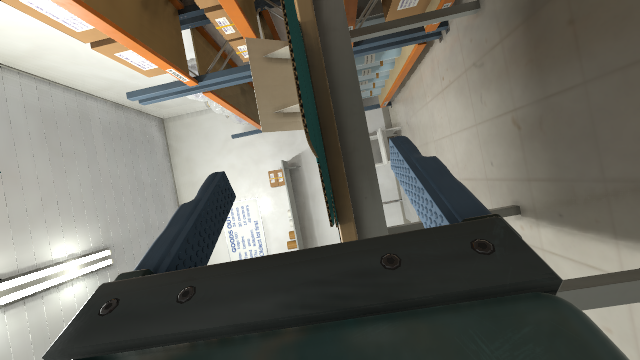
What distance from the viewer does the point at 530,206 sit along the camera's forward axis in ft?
3.529

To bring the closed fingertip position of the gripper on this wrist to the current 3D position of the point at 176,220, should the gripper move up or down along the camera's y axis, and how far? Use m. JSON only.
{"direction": "down", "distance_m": 0.025}

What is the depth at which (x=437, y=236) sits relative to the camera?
0.202ft

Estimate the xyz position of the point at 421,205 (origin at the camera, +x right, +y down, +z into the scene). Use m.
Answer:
(0.043, 0.011, 0.105)

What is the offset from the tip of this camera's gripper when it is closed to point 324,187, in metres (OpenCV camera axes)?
(0.012, 0.015, 0.116)

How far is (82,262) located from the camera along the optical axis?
6.578 ft

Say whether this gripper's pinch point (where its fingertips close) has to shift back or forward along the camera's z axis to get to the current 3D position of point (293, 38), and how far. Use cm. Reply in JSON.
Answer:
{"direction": "forward", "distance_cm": 7.1}

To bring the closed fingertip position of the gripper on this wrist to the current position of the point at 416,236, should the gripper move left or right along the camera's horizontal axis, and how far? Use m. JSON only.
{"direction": "right", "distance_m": 0.031}

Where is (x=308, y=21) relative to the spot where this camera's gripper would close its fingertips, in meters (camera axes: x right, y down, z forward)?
(-0.014, -0.281, 0.302)

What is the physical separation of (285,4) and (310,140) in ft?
0.378

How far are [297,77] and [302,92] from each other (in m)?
0.017

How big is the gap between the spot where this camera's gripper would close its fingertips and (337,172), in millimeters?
302

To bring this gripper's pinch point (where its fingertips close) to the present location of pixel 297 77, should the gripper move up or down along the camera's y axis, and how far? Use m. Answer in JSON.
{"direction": "up", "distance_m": 0.072}

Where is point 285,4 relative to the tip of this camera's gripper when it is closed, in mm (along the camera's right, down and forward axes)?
(-21, -138, 54)

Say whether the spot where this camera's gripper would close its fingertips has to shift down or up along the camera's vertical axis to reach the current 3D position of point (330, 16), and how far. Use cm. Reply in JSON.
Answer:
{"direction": "up", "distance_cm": 31.1}

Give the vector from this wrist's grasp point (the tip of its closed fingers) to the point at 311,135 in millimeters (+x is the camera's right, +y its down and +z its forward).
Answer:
(0, -32, 64)

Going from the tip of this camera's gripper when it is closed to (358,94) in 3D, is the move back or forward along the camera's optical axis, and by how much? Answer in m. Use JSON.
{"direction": "forward", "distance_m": 0.331}

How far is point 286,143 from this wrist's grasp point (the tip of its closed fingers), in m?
3.184

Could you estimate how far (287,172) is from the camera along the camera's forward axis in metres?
3.143
